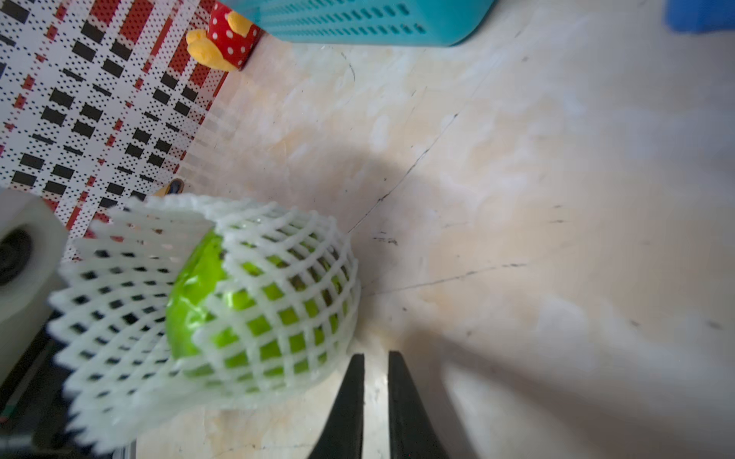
Along the camera's viewing axis, the netted custard apple at [190, 302] is 87 mm out.
To reach the netted custard apple at [190, 302], the hand has to go left.
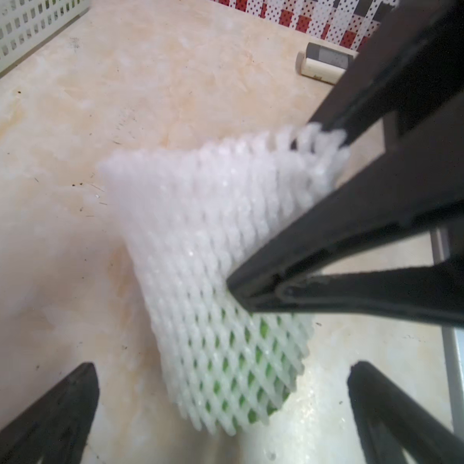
Along the camera's viewing axis, the green custard apple at [246, 362] is 95 mm out.
